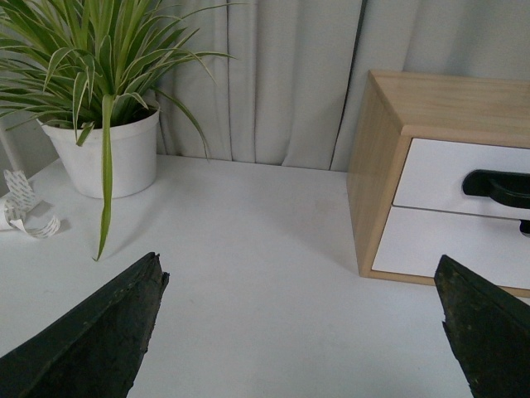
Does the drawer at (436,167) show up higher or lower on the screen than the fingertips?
higher
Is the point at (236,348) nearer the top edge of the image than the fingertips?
no
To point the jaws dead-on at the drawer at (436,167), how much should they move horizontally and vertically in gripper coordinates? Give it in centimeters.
16.6 centimeters right and 7.0 centimeters down
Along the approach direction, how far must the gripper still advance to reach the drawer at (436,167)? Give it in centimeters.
23.0 centimeters
